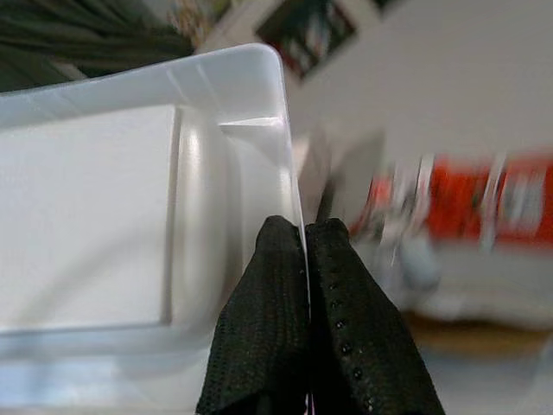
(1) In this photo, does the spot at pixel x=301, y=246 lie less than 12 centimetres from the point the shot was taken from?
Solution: Yes
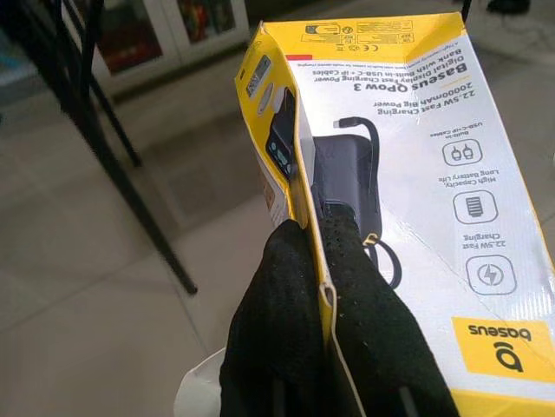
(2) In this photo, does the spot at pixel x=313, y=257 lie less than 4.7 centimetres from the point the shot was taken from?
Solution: No
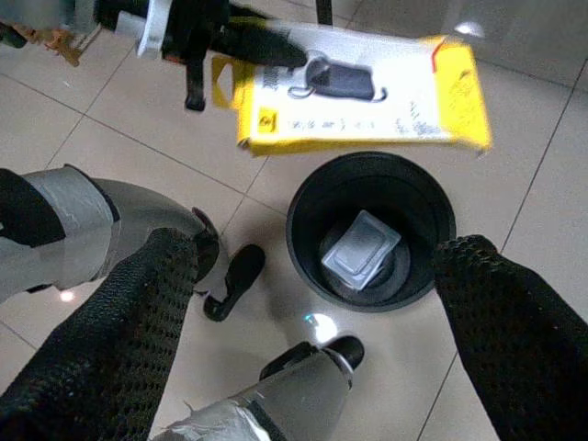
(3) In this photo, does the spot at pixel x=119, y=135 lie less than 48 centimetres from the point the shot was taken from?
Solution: No
